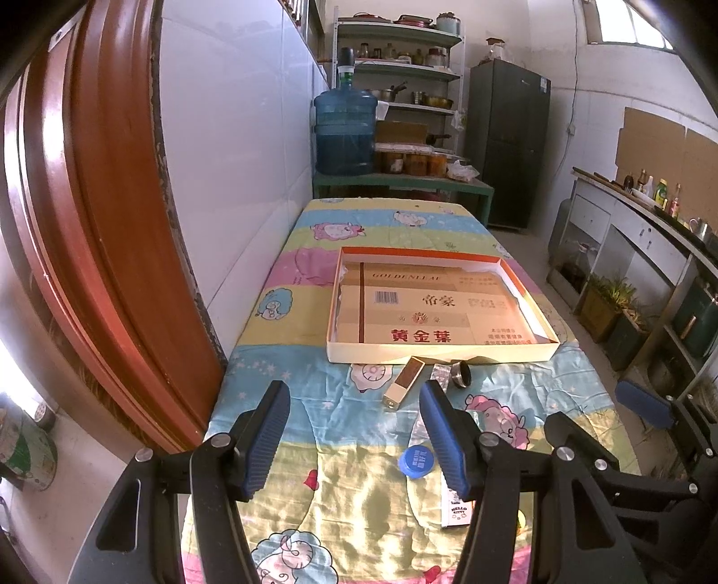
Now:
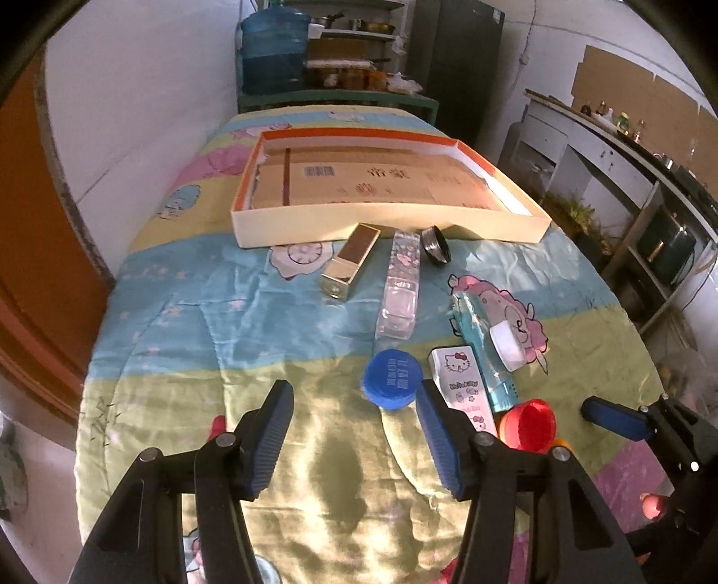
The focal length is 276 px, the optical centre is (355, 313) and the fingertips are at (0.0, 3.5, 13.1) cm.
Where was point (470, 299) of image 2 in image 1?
[477, 414]
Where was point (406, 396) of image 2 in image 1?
[422, 472]
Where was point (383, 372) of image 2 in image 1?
[411, 457]
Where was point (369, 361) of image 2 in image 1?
[405, 450]
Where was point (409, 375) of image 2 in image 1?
[425, 460]
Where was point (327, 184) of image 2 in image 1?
[392, 312]
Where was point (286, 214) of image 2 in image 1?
[364, 348]
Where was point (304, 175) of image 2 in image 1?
[375, 301]
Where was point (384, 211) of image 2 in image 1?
[430, 349]
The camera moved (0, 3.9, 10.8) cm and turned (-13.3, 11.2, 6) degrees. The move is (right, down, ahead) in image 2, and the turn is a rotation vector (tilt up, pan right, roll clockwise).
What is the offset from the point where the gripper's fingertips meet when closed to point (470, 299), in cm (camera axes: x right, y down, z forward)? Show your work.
Same point in image 1: (477, 414)
Lens distortion: too large to triangulate
Depth ≈ 16.6 cm
Right of the camera ≈ 7.4 cm
Down from the camera ≈ -0.9 cm
From the fingertips = (right, down, depth) − fingertips = (7.4, -0.9, 16.6) − (0.0, 3.5, 13.1) = (7.4, -4.4, 3.5) cm
Is that point where the fingertips would close? no
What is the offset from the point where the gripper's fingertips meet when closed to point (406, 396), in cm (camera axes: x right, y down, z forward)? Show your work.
Same point in image 1: (422, 472)
Lens distortion: too large to triangulate
Depth ≈ 12.0 cm
Right of the camera ≈ 2.3 cm
Down from the camera ≈ 3.8 cm
From the fingertips = (right, down, depth) − fingertips = (2.3, 3.8, 12.0) − (0.0, 3.5, 13.1) = (2.3, 0.3, -1.1) cm
Is that point where the fingertips would close? maybe
